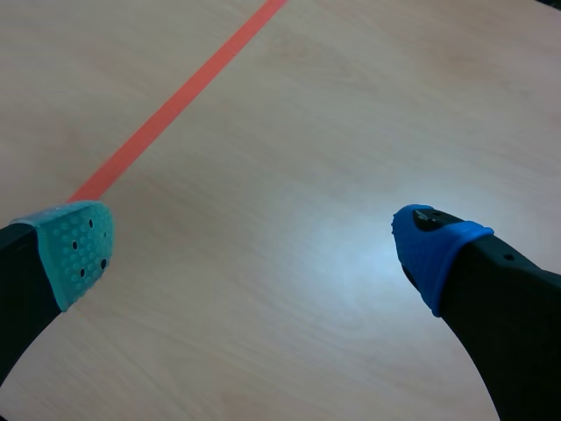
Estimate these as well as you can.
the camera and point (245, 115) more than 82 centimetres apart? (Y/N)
N
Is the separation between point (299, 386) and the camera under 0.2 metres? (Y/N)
N
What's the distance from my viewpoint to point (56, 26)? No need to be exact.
roughly 37 centimetres
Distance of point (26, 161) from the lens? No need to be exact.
roughly 30 centimetres
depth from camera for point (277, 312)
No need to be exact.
roughly 27 centimetres
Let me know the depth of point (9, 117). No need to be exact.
roughly 32 centimetres
